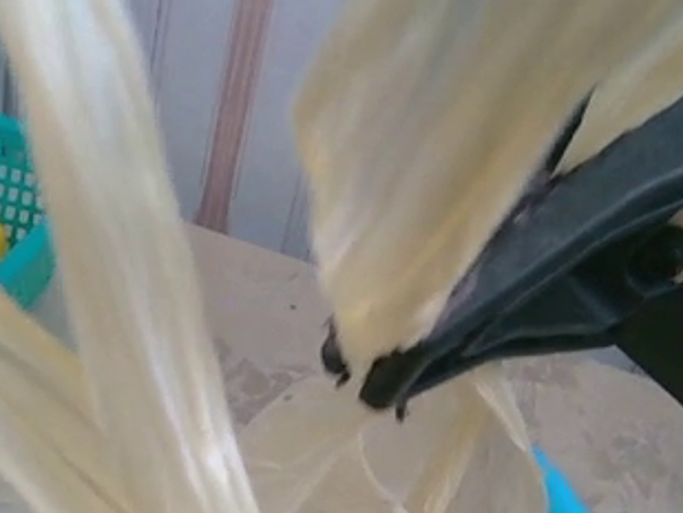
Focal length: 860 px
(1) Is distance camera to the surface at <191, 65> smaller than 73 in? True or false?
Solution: True.
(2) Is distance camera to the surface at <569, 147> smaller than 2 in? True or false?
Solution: False.
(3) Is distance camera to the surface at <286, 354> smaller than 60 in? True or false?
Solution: True.
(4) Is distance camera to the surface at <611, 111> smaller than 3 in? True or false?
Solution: False.
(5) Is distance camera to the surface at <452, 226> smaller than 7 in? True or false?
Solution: True.
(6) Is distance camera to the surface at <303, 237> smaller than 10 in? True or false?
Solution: False.
